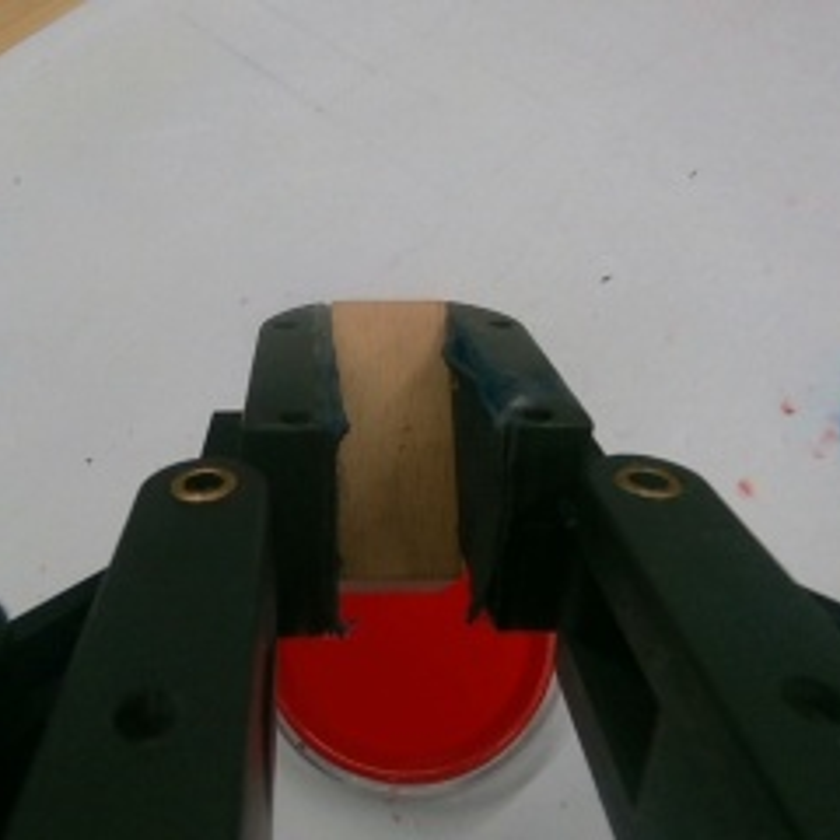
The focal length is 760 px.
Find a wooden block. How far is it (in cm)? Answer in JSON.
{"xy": [393, 463], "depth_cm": 10.2}
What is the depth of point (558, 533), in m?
0.085
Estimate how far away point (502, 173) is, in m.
0.277
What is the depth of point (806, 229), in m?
0.247
